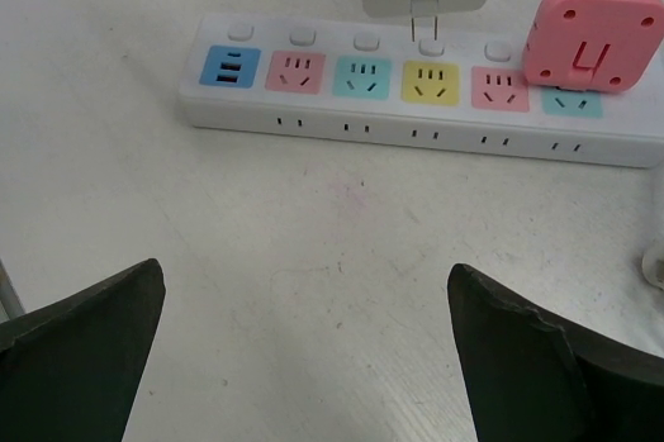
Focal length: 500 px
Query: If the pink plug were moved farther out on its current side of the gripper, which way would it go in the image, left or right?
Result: right
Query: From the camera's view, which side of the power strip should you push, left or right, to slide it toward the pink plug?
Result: left
